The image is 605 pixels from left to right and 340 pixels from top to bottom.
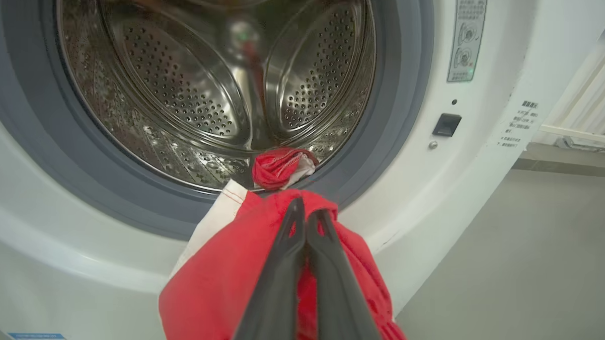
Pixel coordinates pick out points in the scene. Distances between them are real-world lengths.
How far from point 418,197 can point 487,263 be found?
2.031 ft

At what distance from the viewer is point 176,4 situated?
1.292 feet

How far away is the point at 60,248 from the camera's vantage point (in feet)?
0.745

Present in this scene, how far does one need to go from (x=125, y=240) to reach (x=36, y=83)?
15.4cm

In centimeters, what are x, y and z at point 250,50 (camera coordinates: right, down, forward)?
(-10.0, -23.0, 46.4)

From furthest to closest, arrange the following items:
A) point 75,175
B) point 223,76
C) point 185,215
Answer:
point 223,76
point 185,215
point 75,175

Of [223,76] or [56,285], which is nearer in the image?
[56,285]

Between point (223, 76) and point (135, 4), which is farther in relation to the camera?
point (223, 76)

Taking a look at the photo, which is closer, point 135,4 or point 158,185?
point 158,185

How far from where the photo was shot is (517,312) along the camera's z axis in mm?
564

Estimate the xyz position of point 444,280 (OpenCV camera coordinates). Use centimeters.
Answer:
(35.9, 27.9, 61.3)

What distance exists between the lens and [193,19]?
1.363ft

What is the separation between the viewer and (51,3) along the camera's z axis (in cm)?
15.7

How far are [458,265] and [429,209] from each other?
53.2 cm

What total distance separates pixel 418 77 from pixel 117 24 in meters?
0.466

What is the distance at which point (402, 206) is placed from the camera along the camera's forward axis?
0.276 meters

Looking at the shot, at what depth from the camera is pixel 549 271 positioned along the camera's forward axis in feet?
2.247

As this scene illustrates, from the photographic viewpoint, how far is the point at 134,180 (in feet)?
0.797

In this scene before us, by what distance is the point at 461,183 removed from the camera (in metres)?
0.248

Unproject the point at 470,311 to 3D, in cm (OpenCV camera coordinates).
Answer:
(38.7, 32.6, 55.2)

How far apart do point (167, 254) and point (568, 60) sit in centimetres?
41.0

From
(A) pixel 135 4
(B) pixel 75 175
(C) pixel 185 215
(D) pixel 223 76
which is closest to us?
(B) pixel 75 175

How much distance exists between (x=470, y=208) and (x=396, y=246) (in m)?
0.094
